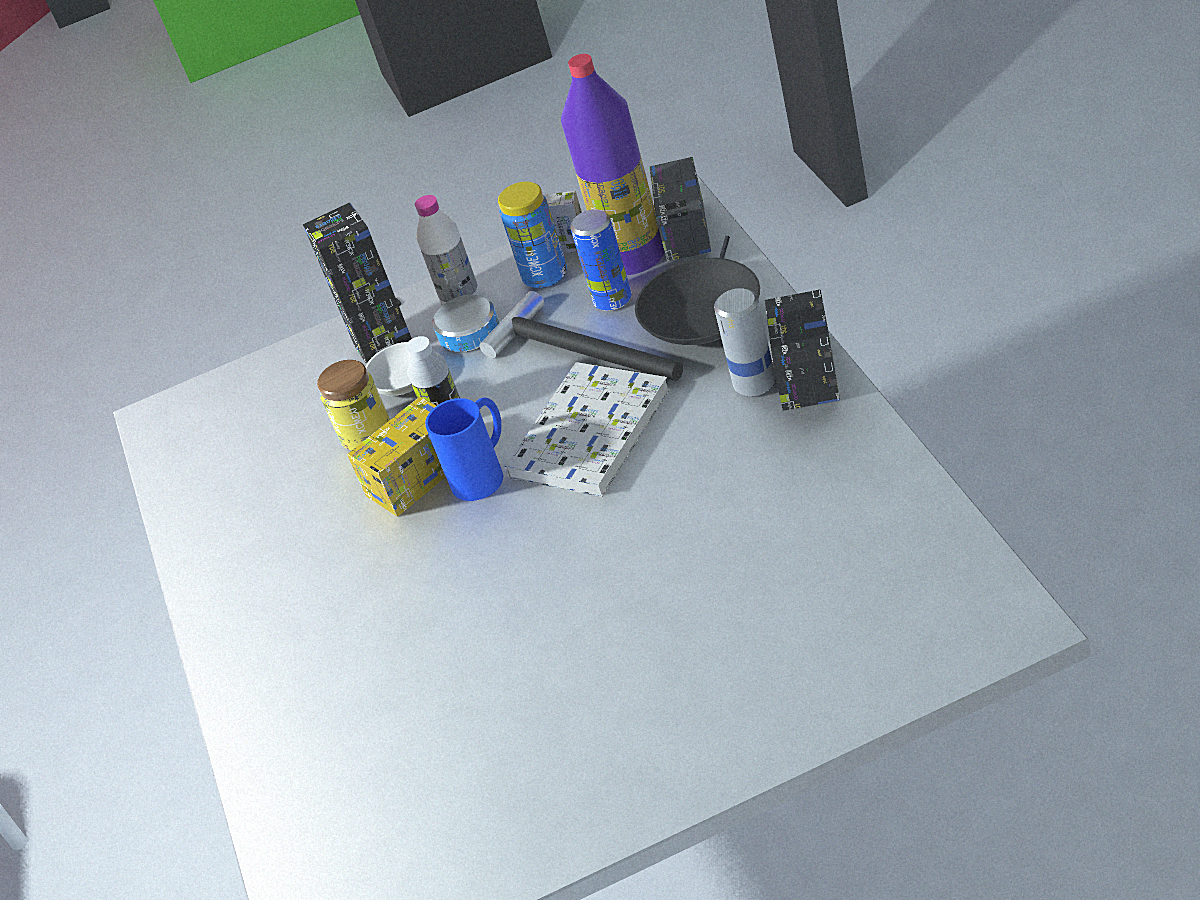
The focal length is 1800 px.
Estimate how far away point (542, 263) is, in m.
2.42
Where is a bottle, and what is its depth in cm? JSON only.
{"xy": [610, 164], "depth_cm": 231.1}
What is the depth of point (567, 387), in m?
2.26
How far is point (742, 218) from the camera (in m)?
3.81
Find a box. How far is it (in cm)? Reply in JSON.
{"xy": [398, 460], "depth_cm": 215.7}
